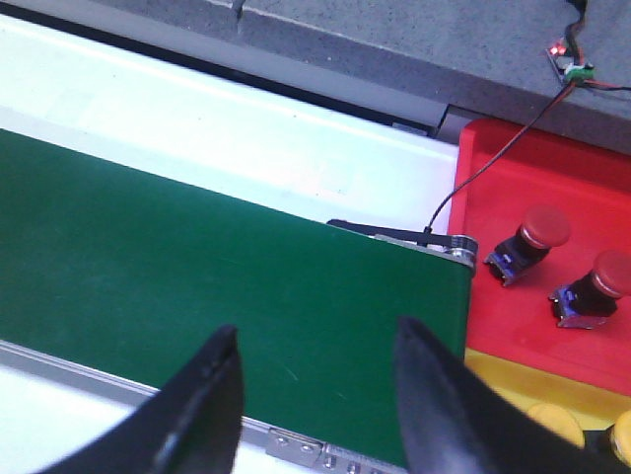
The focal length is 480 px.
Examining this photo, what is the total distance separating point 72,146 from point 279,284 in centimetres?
27.1

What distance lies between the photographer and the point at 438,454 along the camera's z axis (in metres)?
0.068

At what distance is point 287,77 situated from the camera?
1.705ft

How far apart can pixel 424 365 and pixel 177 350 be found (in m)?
0.239

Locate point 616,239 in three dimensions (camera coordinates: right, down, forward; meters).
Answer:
(0.295, 0.013, 0.476)

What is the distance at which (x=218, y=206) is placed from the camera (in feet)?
1.179

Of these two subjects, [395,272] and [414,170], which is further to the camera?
[414,170]

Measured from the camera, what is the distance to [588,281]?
14.89 inches

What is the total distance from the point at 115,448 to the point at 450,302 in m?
0.300

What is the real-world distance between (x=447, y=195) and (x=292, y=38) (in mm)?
214

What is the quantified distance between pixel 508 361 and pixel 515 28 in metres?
0.330

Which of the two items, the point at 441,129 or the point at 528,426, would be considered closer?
the point at 528,426

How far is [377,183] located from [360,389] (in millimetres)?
234

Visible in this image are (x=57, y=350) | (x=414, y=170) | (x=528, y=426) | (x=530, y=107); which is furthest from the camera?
(x=414, y=170)

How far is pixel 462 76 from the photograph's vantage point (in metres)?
0.446

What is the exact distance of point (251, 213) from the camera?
14.16 inches

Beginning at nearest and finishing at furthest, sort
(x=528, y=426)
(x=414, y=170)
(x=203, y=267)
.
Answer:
(x=528, y=426)
(x=203, y=267)
(x=414, y=170)

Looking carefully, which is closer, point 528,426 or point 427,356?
point 528,426

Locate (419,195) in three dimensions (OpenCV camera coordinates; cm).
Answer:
(10.6, -3.0, 48.1)

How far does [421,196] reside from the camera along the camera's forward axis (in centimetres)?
48.1

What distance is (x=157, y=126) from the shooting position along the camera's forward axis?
0.492 m

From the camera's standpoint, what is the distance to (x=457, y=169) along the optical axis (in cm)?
46.7

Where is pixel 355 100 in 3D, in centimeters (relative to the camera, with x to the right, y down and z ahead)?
(4.6, -13.4, 52.0)
